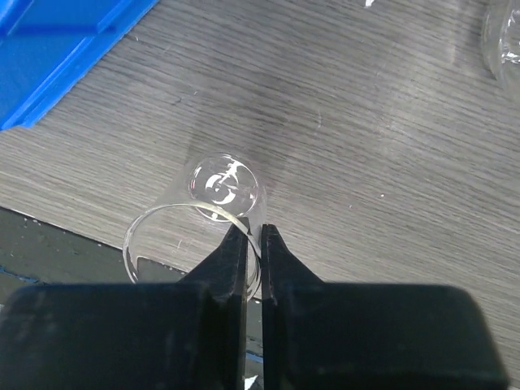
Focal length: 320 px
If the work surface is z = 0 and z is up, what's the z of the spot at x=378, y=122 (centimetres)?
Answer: 0.0 cm
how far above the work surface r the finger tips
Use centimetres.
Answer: 4.3 cm
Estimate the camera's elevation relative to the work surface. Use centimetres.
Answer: 16.5 cm
